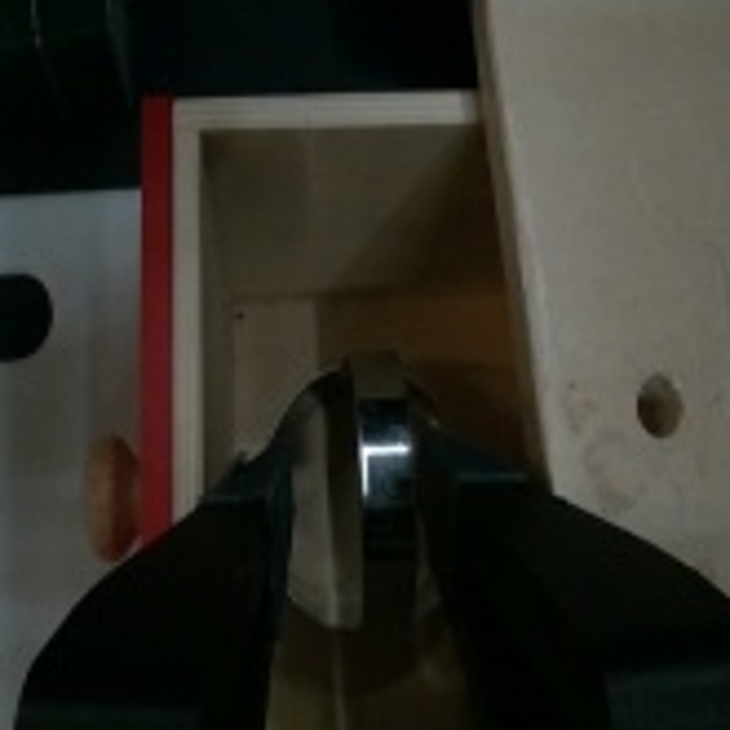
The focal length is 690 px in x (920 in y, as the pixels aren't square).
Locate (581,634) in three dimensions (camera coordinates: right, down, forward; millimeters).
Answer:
(24, 22, 77)

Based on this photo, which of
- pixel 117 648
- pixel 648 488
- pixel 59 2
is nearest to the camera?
pixel 117 648

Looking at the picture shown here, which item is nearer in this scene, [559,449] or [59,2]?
[559,449]

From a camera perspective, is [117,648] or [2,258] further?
[2,258]

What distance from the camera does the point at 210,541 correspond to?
9.6 cm

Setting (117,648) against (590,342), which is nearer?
(117,648)

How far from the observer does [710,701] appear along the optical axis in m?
0.073

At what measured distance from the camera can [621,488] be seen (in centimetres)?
10.1

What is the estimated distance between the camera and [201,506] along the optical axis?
0.344 ft

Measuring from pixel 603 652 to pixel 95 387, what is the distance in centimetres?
15.9

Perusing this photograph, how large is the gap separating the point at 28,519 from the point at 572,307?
6.06 inches

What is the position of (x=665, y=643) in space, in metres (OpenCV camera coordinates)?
(0.032, 0.022, 0.076)

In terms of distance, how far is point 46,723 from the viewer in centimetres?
6.8

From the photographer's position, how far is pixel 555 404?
0.101m

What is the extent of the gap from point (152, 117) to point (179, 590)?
0.202 ft

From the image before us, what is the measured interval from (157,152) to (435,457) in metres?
0.063

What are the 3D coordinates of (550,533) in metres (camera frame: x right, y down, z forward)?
(0.026, 0.017, 0.097)

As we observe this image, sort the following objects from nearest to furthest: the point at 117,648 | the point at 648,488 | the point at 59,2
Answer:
the point at 117,648
the point at 648,488
the point at 59,2

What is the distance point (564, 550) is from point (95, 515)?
11.9 centimetres

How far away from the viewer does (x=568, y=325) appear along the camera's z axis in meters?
0.104

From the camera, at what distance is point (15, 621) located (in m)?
0.182

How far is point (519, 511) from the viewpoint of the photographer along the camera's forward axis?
0.104m
